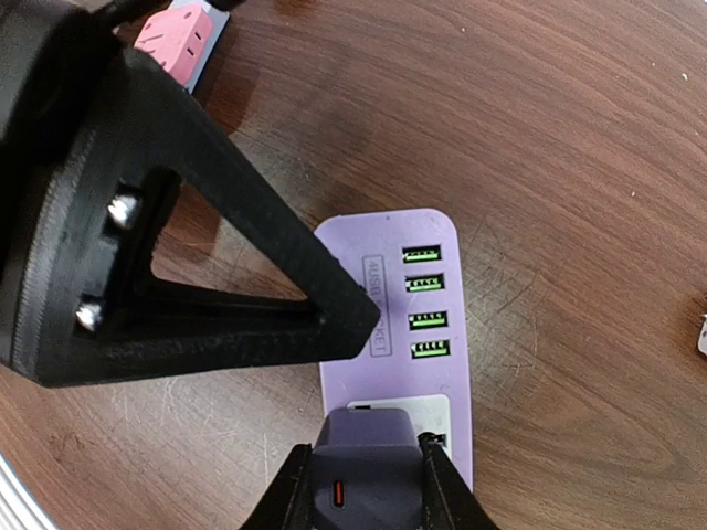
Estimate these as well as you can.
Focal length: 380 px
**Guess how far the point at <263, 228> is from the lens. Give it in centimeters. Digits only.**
6.9

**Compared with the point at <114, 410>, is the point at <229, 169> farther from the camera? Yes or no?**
No

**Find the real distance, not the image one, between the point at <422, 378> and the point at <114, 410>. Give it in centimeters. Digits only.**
19.1

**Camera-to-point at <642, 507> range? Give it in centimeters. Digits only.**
13.9

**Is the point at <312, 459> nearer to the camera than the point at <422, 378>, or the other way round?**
point at <312, 459>

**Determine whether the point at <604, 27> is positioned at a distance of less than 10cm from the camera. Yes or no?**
No

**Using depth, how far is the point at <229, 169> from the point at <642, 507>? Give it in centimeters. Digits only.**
25.4

